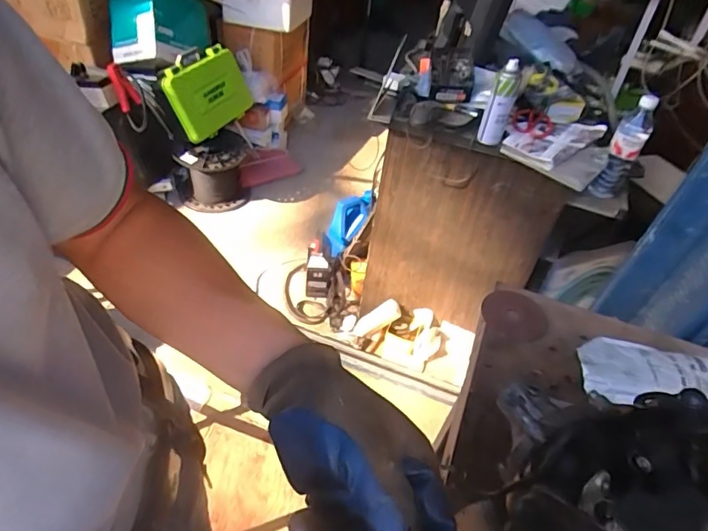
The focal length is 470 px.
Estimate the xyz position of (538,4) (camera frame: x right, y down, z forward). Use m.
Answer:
(0.700, -0.988, 1.803)

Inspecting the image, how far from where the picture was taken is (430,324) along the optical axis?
4.693ft

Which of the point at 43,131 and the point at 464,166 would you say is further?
the point at 464,166

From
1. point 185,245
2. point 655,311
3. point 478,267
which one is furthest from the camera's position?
point 478,267

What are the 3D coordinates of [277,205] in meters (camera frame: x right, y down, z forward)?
(-0.319, -0.250, 1.956)

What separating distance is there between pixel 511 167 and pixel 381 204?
0.354 meters

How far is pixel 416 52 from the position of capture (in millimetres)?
1344

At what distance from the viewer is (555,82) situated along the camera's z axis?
1.108 m

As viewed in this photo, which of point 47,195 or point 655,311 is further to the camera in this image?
point 655,311

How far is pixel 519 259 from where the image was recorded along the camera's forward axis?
1195mm

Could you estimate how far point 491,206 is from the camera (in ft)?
3.724

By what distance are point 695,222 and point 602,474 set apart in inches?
27.93

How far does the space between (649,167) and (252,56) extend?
5.468 feet

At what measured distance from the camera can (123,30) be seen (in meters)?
1.803

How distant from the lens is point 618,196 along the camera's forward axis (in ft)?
3.470

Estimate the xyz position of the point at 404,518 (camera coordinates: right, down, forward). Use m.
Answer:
(0.025, 0.125, 0.232)

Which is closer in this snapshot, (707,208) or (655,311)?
(707,208)

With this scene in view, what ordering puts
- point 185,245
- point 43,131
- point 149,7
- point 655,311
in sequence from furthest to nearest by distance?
point 149,7, point 655,311, point 185,245, point 43,131

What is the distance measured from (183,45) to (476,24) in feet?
4.103

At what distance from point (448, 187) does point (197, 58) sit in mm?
1270

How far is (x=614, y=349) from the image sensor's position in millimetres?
647

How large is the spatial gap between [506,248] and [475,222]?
0.334 ft

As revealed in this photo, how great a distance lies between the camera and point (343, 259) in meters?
1.545
